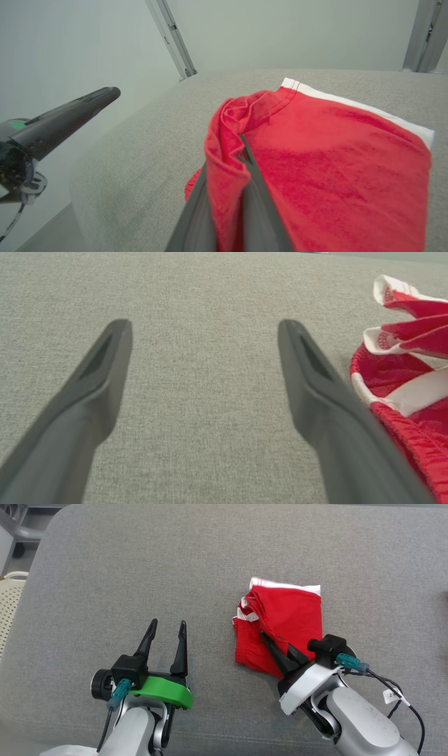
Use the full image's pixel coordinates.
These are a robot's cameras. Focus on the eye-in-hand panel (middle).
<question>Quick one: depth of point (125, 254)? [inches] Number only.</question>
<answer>14.4</answer>
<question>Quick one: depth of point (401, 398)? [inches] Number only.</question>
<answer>8.5</answer>
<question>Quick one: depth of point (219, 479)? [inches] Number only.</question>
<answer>8.2</answer>
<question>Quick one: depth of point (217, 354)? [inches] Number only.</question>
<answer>10.6</answer>
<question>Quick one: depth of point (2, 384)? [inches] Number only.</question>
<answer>8.8</answer>
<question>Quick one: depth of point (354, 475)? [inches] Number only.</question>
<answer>2.8</answer>
